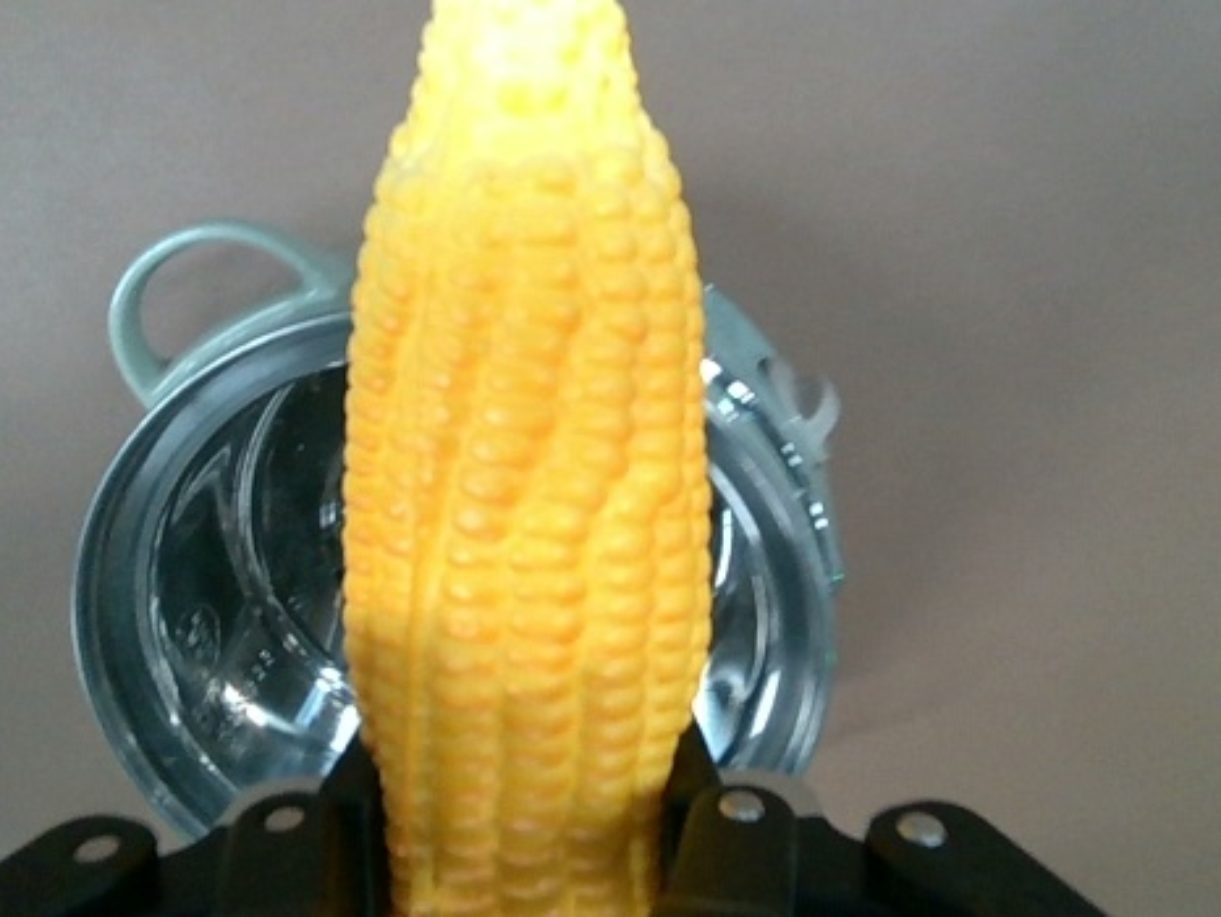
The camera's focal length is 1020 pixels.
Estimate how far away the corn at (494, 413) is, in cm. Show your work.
Actual size ≈ 4.0 cm
Edge pixels: (348, 416), (702, 410)
Size in pixels = √((702 - 348)² + (416 - 410)²) = 354 px
Depth = focal length · actual size / size in pixels = 1020 · 4.0 / 354 = 11.5 cm
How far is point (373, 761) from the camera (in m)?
0.129
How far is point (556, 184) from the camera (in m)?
0.105
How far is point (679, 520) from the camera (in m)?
0.115
